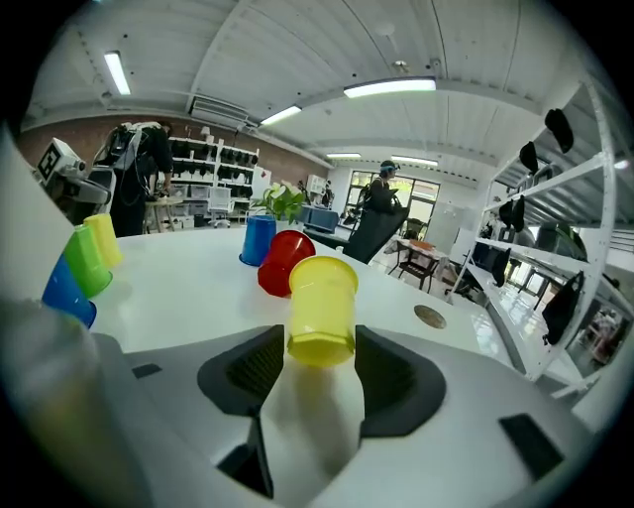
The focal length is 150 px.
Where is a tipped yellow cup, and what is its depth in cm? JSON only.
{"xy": [323, 297], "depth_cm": 11.1}
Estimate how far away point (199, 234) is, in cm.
32.2
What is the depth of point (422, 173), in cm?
398.7
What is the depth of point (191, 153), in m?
2.323
